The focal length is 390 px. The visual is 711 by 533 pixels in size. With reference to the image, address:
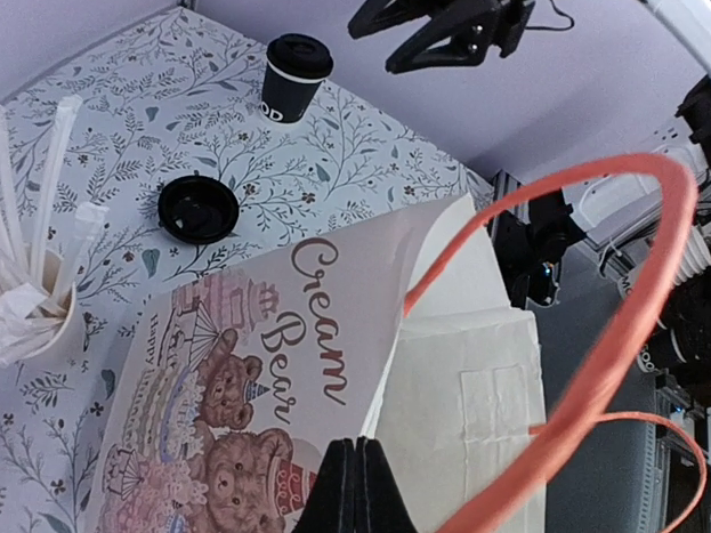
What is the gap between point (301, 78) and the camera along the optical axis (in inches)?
17.15

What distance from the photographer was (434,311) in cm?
21.1

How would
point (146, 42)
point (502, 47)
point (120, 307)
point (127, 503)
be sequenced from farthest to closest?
point (146, 42)
point (120, 307)
point (502, 47)
point (127, 503)

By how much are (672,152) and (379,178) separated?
0.40 metres

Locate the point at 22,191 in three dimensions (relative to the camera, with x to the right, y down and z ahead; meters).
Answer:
(-0.380, -0.084, 0.325)

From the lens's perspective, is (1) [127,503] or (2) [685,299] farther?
(2) [685,299]

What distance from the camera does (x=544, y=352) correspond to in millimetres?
524

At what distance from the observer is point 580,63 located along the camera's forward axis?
1.647 ft

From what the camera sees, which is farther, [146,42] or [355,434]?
[146,42]

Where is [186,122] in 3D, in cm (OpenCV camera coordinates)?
(-22.6, -19.1, 46.2)

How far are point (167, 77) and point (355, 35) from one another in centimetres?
38.6

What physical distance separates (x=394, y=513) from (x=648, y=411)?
796mm

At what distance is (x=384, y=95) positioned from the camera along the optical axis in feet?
2.21

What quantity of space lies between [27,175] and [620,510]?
3.127ft

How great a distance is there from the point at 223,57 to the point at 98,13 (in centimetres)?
23.7

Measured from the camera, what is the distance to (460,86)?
0.61 metres

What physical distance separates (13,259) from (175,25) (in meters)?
0.56

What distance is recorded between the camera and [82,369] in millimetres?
287

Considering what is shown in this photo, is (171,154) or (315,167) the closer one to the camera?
(171,154)

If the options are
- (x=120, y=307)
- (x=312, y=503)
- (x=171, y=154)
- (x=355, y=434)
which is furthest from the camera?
(x=171, y=154)

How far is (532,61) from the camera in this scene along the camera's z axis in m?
0.53

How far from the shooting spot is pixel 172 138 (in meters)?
0.44

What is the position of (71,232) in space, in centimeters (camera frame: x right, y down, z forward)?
(-30.1, -3.5, 33.6)
